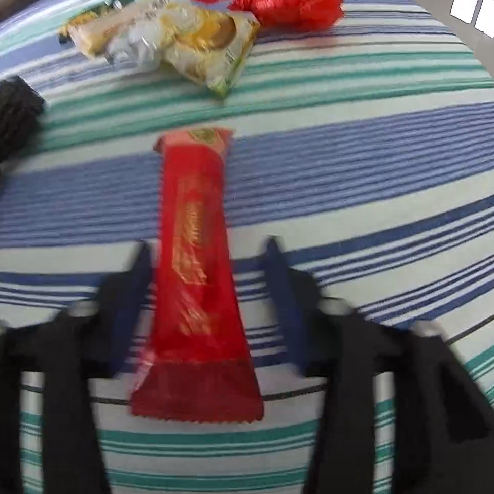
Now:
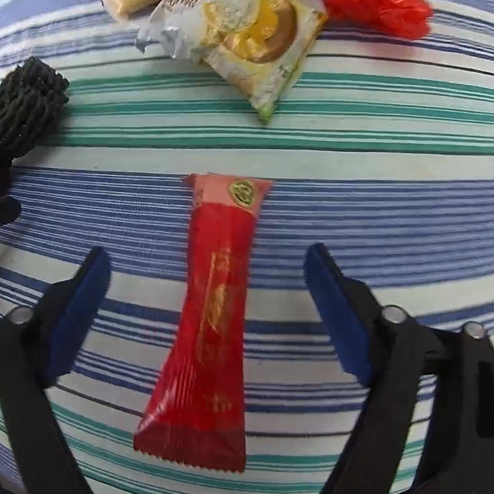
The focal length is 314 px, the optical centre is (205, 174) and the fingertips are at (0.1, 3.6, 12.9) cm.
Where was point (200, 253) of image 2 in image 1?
[171, 186]
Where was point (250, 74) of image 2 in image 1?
[203, 60]
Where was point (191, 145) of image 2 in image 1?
[160, 127]
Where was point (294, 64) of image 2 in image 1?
[238, 56]
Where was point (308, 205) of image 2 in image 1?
[271, 151]
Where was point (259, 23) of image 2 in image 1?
[206, 28]
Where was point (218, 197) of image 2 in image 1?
[182, 140]
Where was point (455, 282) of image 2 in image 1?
[434, 188]
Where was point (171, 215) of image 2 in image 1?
[148, 183]
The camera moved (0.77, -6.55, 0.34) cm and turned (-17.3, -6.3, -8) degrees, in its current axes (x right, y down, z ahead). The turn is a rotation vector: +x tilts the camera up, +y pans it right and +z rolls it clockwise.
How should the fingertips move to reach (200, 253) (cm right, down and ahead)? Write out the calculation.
Same point in image 1: (171, 186)
Lens distortion: small
With the camera's turn undone = (171, 186) rotated by (17.3, 6.3, 8) degrees = (211, 87)
Parallax in y = 87 - 253 = -166 px
Pixels from centre = 87 - 174 = -87 px
Depth = (focal length · move down - pixels from centre · move ahead) / parallax = (314 · (-6.55) - (-87) · 0.34) / (-166) = (-2056.7 - (-29.58)) / (-166) = -2027.12 / (-166) = 12.2 cm
Right of the camera = (x - centre x) · depth / focal length = (200 - 205) · 12.2 / 314 = -0.2 cm
Down from the camera = (y - centre y) · depth / focal length = (253 - 174) · 12.2 / 314 = 3.1 cm
Offset = (right, down, depth) - fingertips = (-0.2, 3.1, 12.2) - (0.1, 3.6, 12.9) = (-0.3, -0.5, -0.7) cm
Between the fingers? yes
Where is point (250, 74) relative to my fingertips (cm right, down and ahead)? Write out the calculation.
Same point in image 1: (203, 60)
Lens distortion: small
With the camera's turn undone = (203, 60) rotated by (17.3, 6.3, 8) degrees = (267, -63)
Parallax in y = -63 - 74 = -137 px
Pixels from centre = -63 - 174 = -237 px
Depth = (focal length · move down - pixels from centre · move ahead) / parallax = (314 · (-6.55) - (-237) · 0.34) / (-137) = (-2056.7 - (-80.58)) / (-137) = -1976.12 / (-137) = 14.4 cm
Right of the camera ≈ 2.2 cm
Down from the camera ≈ -4.9 cm
Offset = (right, down, depth) - fingertips = (2.2, -4.9, 14.4) - (0.1, 3.6, 12.9) = (2.1, -8.5, 1.5) cm
Between the fingers? no
